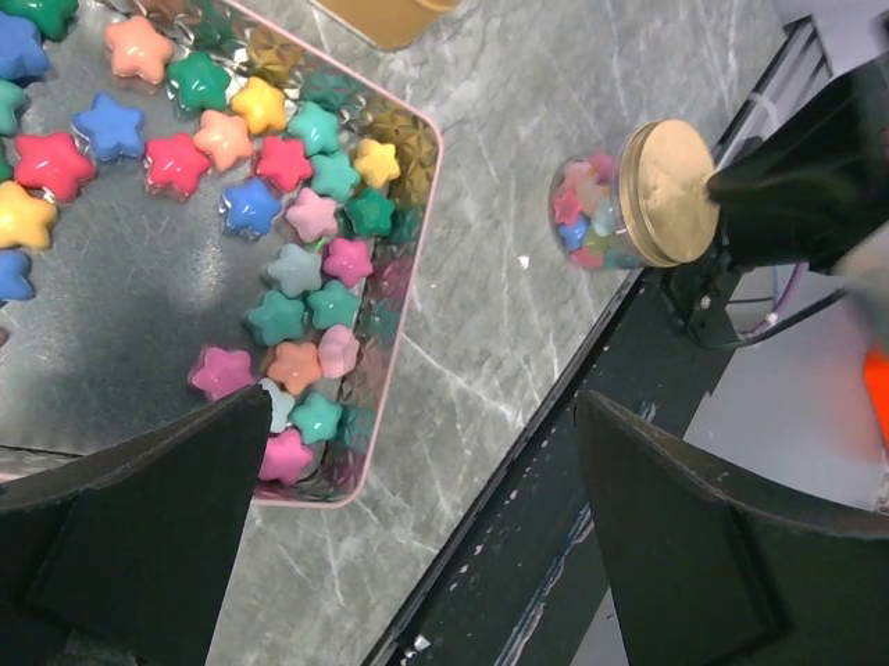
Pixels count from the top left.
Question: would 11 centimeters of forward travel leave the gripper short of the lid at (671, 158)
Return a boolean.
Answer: true

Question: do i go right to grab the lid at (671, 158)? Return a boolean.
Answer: true

